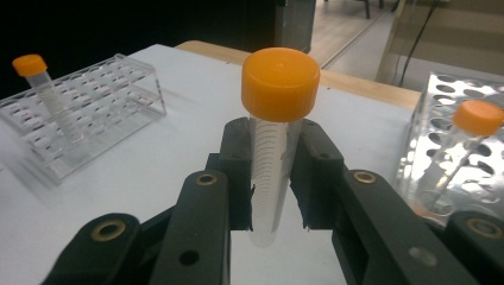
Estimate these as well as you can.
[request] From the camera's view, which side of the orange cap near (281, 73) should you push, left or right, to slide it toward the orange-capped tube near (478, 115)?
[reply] left
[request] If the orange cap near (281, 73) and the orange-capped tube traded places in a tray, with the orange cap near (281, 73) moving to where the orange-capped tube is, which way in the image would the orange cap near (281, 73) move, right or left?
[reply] right
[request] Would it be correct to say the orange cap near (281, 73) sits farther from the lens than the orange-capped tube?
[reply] no
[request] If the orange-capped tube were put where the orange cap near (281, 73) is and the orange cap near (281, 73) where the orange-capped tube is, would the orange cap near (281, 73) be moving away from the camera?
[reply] yes
